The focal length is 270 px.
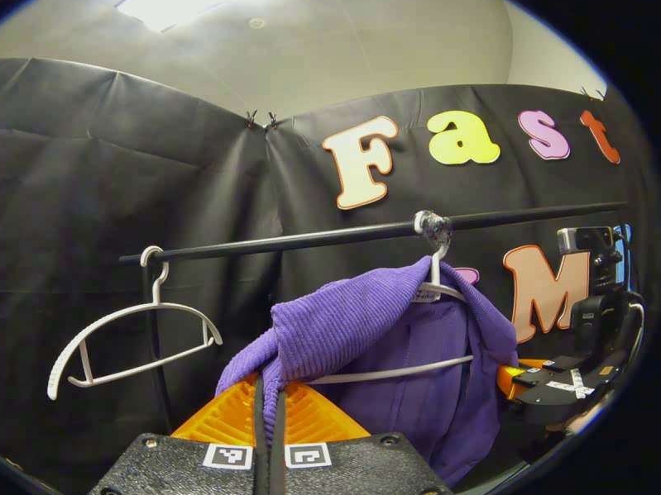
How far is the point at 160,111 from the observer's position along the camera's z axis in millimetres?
543

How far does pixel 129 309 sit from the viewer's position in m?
0.234

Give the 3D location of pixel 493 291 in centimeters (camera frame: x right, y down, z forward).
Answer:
(44.6, 12.5, 60.7)

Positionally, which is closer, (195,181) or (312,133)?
(195,181)

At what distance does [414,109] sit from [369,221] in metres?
0.483

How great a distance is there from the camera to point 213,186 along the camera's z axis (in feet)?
2.275

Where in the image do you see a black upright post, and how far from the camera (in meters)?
(155, 346), 0.277 meters

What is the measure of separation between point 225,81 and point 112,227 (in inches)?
75.97

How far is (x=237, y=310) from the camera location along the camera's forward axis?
67.1cm

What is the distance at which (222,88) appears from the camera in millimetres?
1640

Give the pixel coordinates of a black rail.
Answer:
(320, 238)

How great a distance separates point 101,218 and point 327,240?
466mm

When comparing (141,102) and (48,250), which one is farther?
(141,102)

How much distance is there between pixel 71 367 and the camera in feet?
0.892

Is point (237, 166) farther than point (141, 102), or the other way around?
point (237, 166)

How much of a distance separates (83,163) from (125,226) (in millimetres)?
196

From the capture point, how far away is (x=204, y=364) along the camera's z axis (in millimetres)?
548

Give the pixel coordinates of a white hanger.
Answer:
(389,373)

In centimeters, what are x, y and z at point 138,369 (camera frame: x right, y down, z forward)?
(-22.7, 17.8, 23.1)

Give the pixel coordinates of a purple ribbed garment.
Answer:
[395,338]

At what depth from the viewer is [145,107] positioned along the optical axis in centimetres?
49.4
